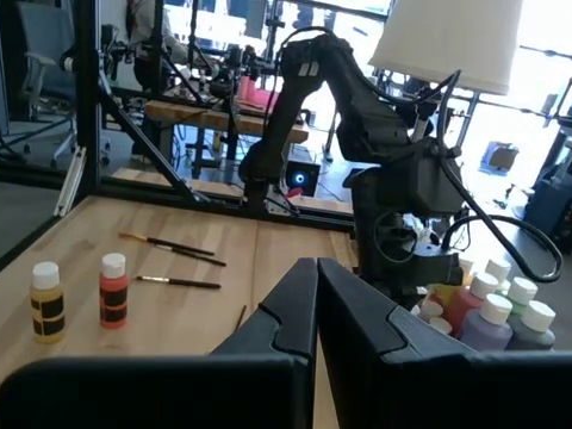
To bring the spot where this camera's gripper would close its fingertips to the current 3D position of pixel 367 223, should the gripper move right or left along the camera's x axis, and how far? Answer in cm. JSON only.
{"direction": "right", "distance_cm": 7.9}

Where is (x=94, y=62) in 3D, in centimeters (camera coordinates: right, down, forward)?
(-36.4, -29.0, 73.1)

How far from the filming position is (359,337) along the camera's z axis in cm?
6.7

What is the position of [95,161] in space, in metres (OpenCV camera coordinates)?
(-0.397, -0.111, 0.806)

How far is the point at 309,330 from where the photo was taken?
0.066 m

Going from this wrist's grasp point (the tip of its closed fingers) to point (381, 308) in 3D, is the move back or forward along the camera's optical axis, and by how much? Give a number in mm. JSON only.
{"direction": "back", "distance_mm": 35}

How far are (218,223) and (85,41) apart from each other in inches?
16.87

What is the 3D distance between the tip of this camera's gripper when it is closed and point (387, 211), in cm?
31.9

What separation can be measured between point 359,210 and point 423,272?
3.75 inches

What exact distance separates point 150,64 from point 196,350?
1.615 metres

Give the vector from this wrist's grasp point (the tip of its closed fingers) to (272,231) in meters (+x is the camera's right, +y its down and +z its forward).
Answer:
(-0.040, 0.019, 0.726)

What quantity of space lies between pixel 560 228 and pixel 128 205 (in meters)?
3.548

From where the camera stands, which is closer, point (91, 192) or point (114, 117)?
point (114, 117)

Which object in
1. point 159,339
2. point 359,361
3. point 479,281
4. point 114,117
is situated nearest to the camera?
point 359,361

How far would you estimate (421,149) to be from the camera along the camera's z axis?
0.386 metres

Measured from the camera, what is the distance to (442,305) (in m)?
0.507

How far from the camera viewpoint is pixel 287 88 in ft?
2.123

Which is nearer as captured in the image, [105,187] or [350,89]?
[350,89]

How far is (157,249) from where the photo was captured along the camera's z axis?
27.21 inches

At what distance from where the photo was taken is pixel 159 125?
1.893m

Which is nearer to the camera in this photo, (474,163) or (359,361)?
(359,361)

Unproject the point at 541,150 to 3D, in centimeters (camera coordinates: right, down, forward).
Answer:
(280.2, -69.9, 420.4)

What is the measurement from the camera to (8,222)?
7.030ft

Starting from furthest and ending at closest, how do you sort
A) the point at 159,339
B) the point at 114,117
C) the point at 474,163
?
1. the point at 474,163
2. the point at 114,117
3. the point at 159,339

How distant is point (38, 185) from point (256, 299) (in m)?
0.570

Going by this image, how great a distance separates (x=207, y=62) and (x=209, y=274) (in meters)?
1.717

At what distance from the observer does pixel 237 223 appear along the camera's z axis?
840 millimetres
